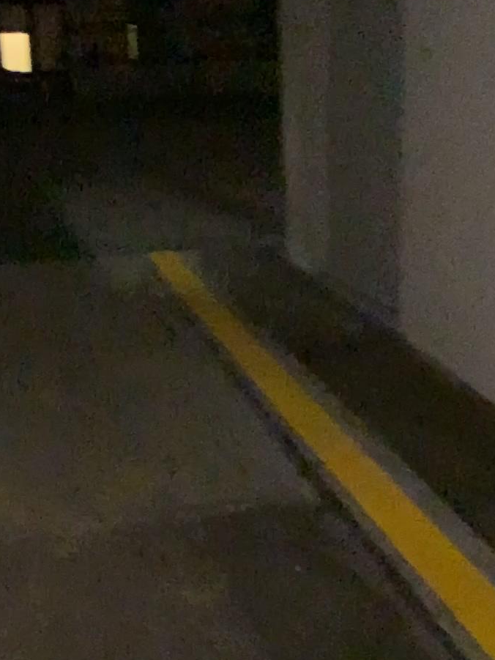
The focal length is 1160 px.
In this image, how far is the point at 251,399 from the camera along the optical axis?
15.0 ft

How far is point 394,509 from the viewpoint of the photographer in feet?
11.3

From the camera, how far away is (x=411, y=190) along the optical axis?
5.03 meters

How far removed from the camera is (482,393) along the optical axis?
4.38 m

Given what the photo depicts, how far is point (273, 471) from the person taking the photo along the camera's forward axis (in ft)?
12.9

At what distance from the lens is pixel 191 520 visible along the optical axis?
11.8 ft

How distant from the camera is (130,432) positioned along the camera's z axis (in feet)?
14.1
